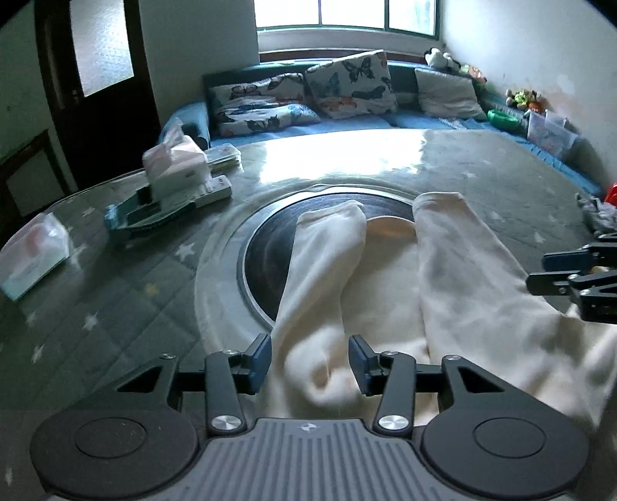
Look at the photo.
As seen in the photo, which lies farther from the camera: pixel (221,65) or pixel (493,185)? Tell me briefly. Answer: Between pixel (221,65) and pixel (493,185), the greater distance from the camera belongs to pixel (221,65).
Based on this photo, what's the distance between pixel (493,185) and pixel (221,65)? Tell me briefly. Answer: The distance from pixel (493,185) to pixel (221,65) is 192.4 centimetres.
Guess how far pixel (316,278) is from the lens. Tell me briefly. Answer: Measured from the camera, pixel (316,278) is 20.6 centimetres away.
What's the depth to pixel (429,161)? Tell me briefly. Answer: Along the camera's viewing axis, pixel (429,161) is 43.8 centimetres out.
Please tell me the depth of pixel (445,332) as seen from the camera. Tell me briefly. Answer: From the lens, pixel (445,332) is about 20.5 centimetres away.
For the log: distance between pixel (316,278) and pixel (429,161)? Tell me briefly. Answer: The vector from pixel (316,278) to pixel (429,161) has a length of 36.4 centimetres.
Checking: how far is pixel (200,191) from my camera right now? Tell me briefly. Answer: Pixel (200,191) appears at a camera distance of 34.9 centimetres.
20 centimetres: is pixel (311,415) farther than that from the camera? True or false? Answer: False.
